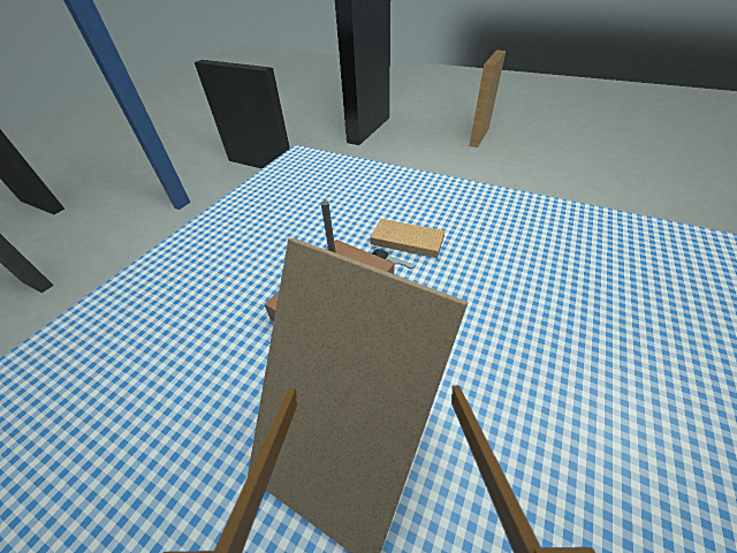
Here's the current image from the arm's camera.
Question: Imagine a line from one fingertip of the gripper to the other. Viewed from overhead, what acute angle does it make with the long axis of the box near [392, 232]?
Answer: ~21 deg

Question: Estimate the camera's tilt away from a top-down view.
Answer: ~44 deg

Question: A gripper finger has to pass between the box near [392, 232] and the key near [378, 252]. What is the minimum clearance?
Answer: ~0.8 cm

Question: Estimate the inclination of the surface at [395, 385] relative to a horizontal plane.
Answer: ~58 deg

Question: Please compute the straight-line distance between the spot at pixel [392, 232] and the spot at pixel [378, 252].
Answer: ~3.3 cm

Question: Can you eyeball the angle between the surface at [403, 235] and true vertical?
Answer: ~90 deg

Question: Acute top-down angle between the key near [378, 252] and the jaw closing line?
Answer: ~28 deg

